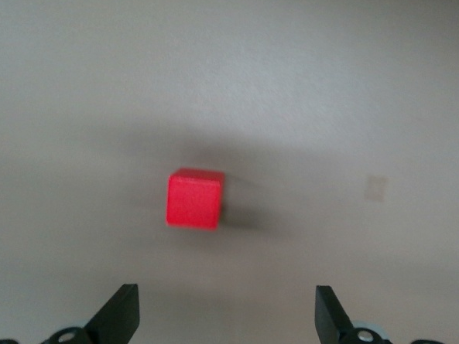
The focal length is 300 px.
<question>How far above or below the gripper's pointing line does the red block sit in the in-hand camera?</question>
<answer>Around 1.3 inches up, I think.</answer>
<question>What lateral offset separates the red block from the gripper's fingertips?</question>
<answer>From here, 1.5 inches to the left.</answer>
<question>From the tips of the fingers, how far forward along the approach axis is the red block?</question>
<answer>4.8 inches from the fingertips.</answer>
